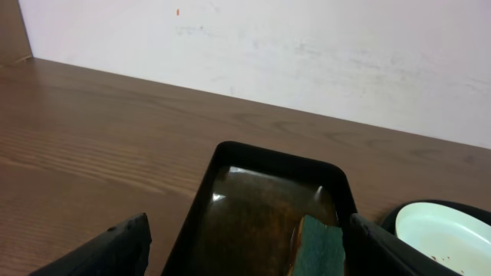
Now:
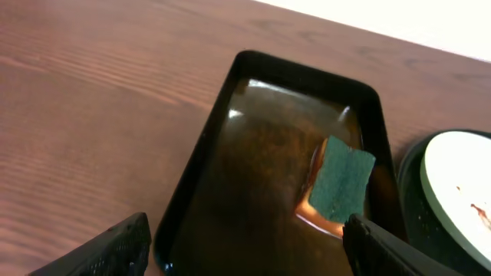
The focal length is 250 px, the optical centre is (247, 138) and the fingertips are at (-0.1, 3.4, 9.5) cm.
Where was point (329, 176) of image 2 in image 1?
[308, 255]
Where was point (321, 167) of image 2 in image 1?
[299, 247]
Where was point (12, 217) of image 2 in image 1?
out of view
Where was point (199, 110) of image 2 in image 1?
[183, 198]
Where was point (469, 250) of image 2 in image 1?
out of view
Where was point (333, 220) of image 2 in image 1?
out of view
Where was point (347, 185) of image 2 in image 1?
[327, 262]
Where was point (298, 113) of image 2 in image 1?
[276, 195]
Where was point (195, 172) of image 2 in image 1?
[178, 261]
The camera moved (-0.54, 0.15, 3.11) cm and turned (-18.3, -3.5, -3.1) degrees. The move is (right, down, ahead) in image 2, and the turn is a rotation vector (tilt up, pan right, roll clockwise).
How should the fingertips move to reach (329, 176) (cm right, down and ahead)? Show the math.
Same point in image 1: (308, 255)
Lens distortion: small
Corrected for the turn = (308, 255) rotated by (18.3, 3.5, 3.1) degrees = (314, 172)
Parallax in x = 314 − 329 = -15 px
Pixels from centre = 314 − 247 = 67 px
Depth = (focal length × move right − pixels from centre × move ahead) / parallax = (250 × (-0.54) − 67 × 3.11) / (-15) = (-135 − 208.37) / (-15) = -343.37 / (-15) = 22.9 cm
Right of the camera = (x − centre x) × depth / focal length = (329 − 247) × 22.9 / 250 = 7.5 cm
Down from the camera = (y − centre y) × depth / focal length = (176 − 138) × 22.9 / 250 = 3.5 cm
From the fingertips = (right, down, depth) − fingertips = (7.5, 3.5, 22.9) − (-0.1, 3.4, 9.5) = (7.6, 0.1, 13.4) cm
Would closing now pinch that exact spot? no
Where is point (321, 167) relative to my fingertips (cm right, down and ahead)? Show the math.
Same point in image 1: (299, 247)
Lens distortion: small
Corrected for the turn = (299, 247) rotated by (18.3, 3.5, 3.1) degrees = (307, 165)
Parallax in x = 307 − 321 = -14 px
Pixels from centre = 307 − 247 = 60 px
Depth = (focal length × move right − pixels from centre × move ahead) / parallax = (250 × (-0.54) − 60 × 3.11) / (-14) = (-135 − 186.6) / (-14) = -321.6 / (-14) = 23.0 cm
Right of the camera = (x − centre x) × depth / focal length = (321 − 247) × 23.0 / 250 = 6.8 cm
Down from the camera = (y − centre y) × depth / focal length = (167 − 138) × 23.0 / 250 = 2.7 cm
From the fingertips = (right, down, depth) − fingertips = (6.8, 2.7, 23.0) − (-0.1, 3.4, 9.5) = (6.9, -0.7, 13.5) cm
Would closing now pinch that exact spot? no
